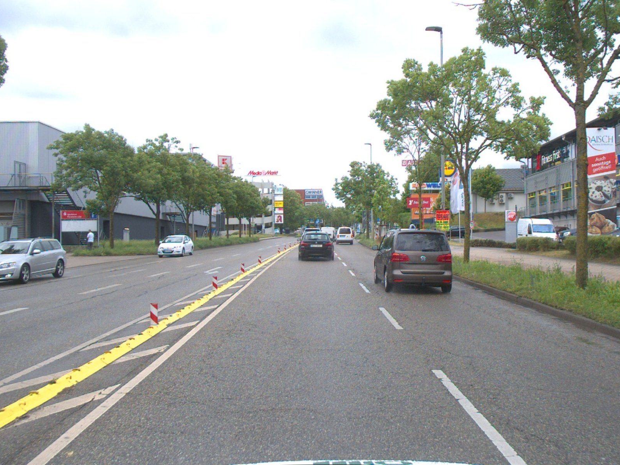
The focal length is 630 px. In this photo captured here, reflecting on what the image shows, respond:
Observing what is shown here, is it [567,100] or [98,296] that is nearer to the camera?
[567,100]

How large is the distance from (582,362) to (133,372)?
5319mm

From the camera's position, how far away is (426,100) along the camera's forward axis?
867 inches

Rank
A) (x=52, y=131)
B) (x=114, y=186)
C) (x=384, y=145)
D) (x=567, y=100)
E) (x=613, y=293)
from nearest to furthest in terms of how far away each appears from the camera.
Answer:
(x=613, y=293)
(x=567, y=100)
(x=384, y=145)
(x=114, y=186)
(x=52, y=131)

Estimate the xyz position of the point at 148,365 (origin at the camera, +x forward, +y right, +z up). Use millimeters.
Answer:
(7370, -1881, -1484)

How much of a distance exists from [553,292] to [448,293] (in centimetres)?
322

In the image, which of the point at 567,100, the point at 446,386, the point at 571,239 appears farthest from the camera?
the point at 571,239

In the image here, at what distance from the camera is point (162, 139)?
183ft

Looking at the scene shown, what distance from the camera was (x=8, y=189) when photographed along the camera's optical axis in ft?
184

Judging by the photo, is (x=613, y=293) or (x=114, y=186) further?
(x=114, y=186)

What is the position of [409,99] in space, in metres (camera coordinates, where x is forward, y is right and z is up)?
(22.23, 3.56, 4.55)

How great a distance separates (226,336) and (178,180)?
44.3 metres

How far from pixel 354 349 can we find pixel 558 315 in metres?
5.49

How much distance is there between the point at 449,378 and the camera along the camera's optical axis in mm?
6646

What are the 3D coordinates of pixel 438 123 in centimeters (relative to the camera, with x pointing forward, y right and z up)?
(2123, 441, 355)

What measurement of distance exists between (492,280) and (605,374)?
10.6 metres

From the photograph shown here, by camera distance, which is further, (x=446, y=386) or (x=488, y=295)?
(x=488, y=295)

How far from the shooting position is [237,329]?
1014cm

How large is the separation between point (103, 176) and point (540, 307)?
36292 millimetres

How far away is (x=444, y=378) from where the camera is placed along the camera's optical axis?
21.9 ft

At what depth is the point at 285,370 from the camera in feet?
23.5

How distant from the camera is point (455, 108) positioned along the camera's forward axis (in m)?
21.9

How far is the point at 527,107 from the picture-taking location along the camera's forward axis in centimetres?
2398
